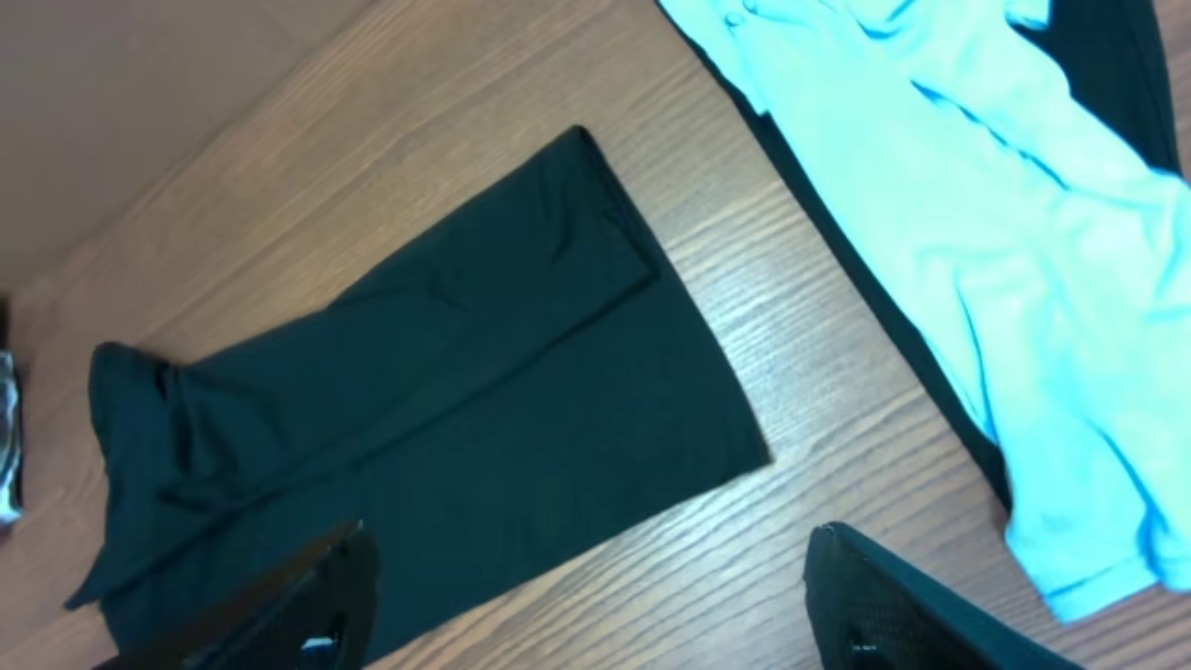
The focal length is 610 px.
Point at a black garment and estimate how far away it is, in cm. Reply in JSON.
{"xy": [490, 410], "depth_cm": 45.5}
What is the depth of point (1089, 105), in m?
0.344
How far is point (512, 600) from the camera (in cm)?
42.5
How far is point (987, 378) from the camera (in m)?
0.329
